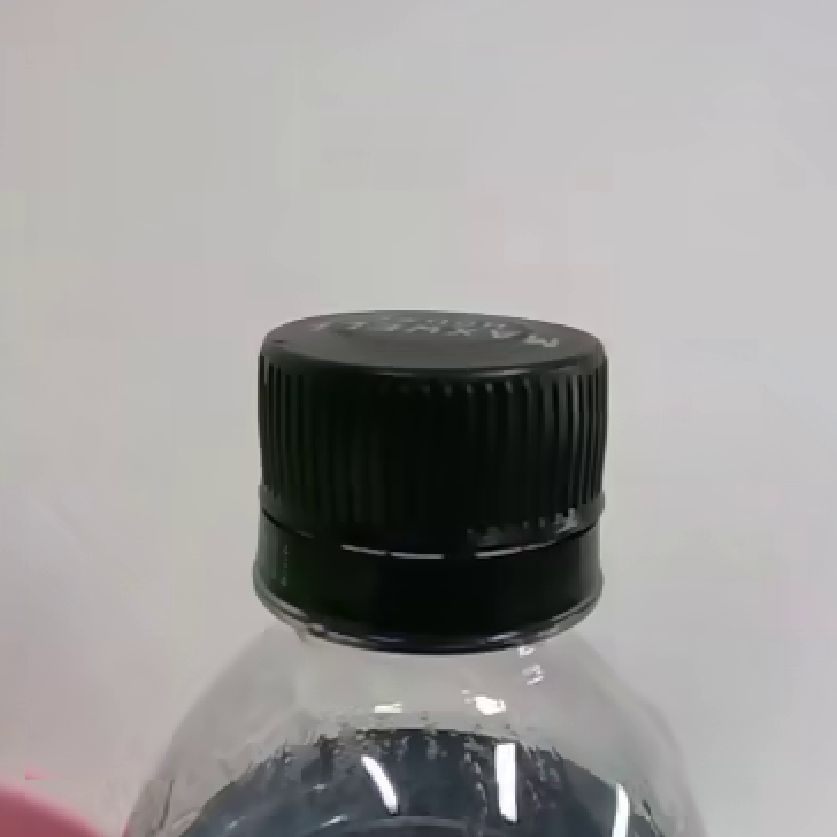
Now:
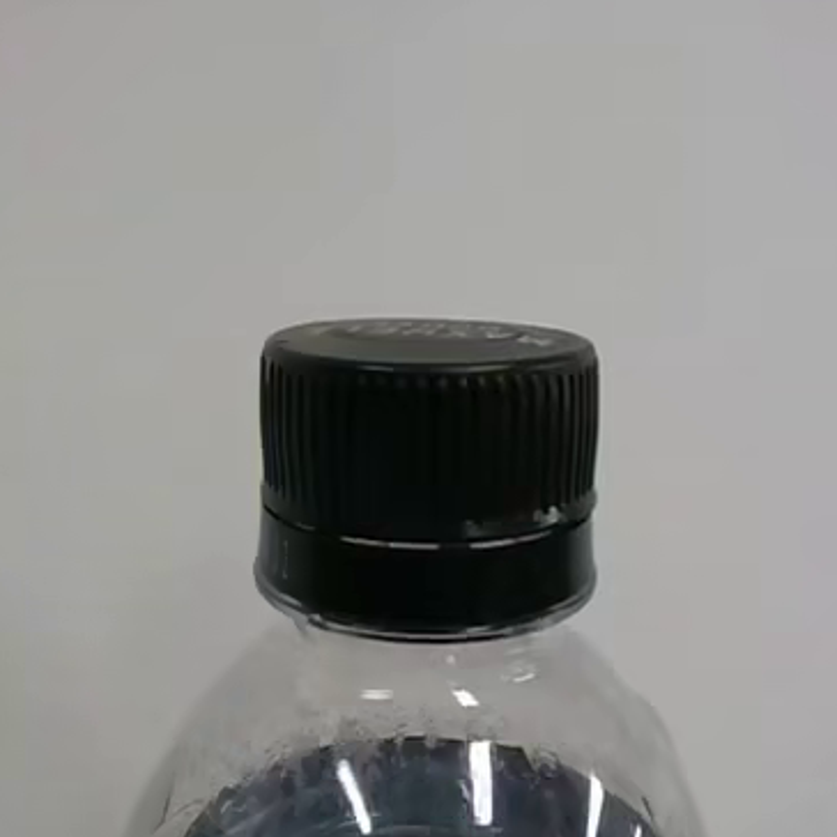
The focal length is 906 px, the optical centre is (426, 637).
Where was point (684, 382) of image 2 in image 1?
[507, 254]
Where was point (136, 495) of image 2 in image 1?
[94, 243]
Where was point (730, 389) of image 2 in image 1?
[540, 267]
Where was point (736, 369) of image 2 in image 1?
[546, 253]
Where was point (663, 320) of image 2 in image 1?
[498, 205]
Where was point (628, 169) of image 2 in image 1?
[488, 90]
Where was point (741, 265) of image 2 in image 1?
[559, 178]
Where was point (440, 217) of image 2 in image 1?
[348, 92]
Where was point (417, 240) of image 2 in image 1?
[329, 105]
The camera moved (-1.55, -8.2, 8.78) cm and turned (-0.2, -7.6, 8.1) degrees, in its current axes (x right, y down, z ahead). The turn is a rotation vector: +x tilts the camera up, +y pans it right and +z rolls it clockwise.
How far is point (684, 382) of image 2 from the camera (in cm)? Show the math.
Same point in image 1: (507, 254)
Lens distortion: small
With the camera's turn undone = (507, 254) rotated by (0.2, 7.6, -8.1) degrees = (573, 227)
Disparity in y = 227 - 382 = -155 px
Pixels from centre = 227 - 637 = -410 px
Depth = (focal length · move down - pixels from centre · move ahead) / disparity = (906 · (-8.2) - (-410) · 8.78) / (-155) = (-7429.2 - (-3599.8)) / (-155) = -3829.4 / (-155) = 24.7 cm
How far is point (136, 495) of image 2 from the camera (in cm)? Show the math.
Same point in image 1: (94, 243)
Lens distortion: small
With the camera's turn undone = (94, 243) rotated by (0.2, 7.6, -8.1) degrees = (175, 296)
Disparity in y = 296 - 495 = -199 px
Pixels from centre = 296 - 637 = -341 px
Depth = (focal length · move down - pixels from centre · move ahead) / disparity = (906 · (-8.2) - (-341) · 8.78) / (-199) = (-7429.2 - (-2993.98)) / (-199) = -4435.22 / (-199) = 22.3 cm
